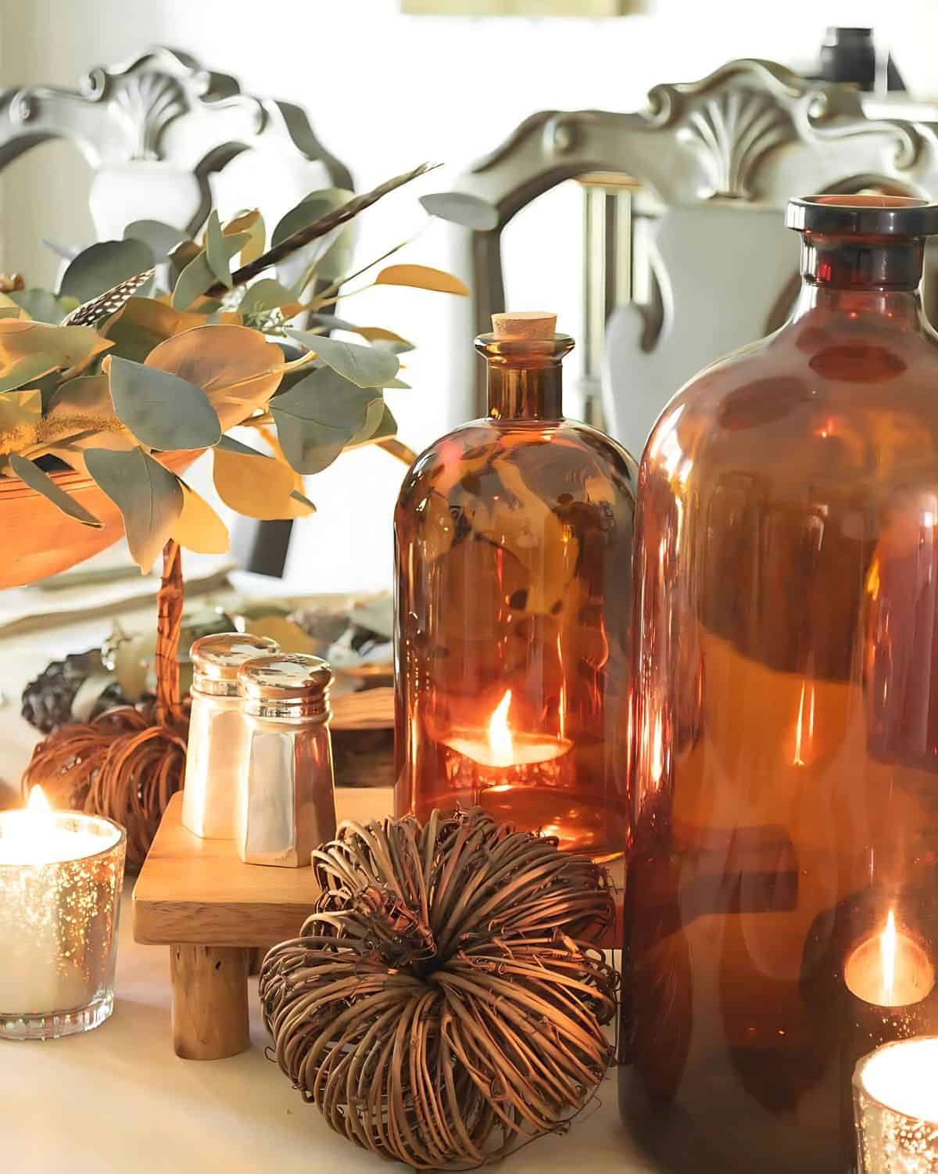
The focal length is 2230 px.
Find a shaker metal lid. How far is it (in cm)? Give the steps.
Location: (284, 677)
Edge pixels: (238, 679), (331, 675)
Size in the image = sqrt((331 - 238)^2 + (679 - 675)^2) = 93 px
Real size: about 4.4 cm
Depth = focal length * real size / size in the image = 2230 * 4.4 / 93 = 105.5 cm
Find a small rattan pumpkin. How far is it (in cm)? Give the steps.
Location: (446, 990)
Edge pixels: (358, 1141), (535, 834)
Size in the image = sqrt((535 - 358)^2 + (1141 - 834)^2) = 354 px
Real size: about 14.6 cm
Depth = focal length * real size / size in the image = 2230 * 14.6 / 354 = 92.0 cm
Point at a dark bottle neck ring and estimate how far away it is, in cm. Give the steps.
Location: (862, 262)
Edge pixels: (801, 258), (921, 264)
Size in the image = sqrt((921 - 801)^2 + (264 - 258)^2) = 120 px
Real size: about 4.8 cm
Depth = focal length * real size / size in the image = 2230 * 4.8 / 120 = 89.2 cm
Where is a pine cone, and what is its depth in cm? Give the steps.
Location: (63, 691)
Edge pixels: (23, 712), (100, 669)
Size in the image = sqrt((100 - 23)^2 + (712 - 669)^2) = 88 px
Real size: about 5.4 cm
Depth = focal length * real size / size in the image = 2230 * 5.4 / 88 = 136.8 cm
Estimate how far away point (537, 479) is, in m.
1.06
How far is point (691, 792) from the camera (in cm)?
90.4
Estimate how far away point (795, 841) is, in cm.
88.1
